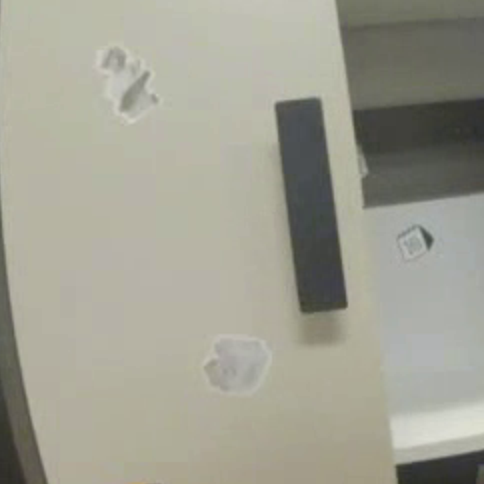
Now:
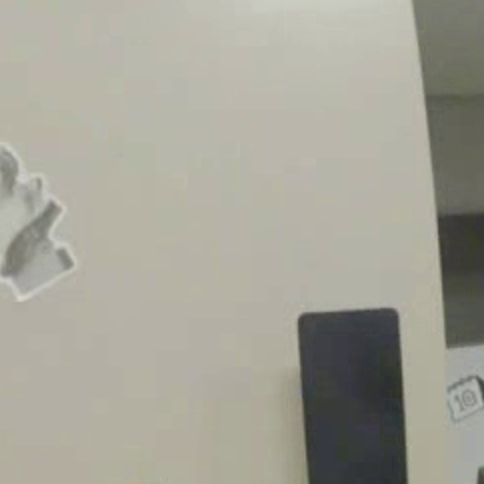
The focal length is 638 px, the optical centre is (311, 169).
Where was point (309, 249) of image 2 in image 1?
[286, 91]
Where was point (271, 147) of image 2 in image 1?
[263, 43]
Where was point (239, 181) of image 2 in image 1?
[248, 60]
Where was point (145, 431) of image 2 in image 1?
[206, 193]
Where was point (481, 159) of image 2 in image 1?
[421, 66]
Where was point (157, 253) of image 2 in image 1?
[209, 99]
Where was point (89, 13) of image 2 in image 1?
out of view
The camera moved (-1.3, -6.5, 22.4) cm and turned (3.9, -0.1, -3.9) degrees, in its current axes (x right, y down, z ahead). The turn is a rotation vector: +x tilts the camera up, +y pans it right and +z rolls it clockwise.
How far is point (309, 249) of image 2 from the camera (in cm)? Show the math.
In image 1: (286, 91)
Lens distortion: too large to triangulate
Depth ~ 22.7 cm
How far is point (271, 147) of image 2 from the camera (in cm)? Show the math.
In image 1: (263, 43)
Lens distortion: too large to triangulate
Depth ~ 23.5 cm
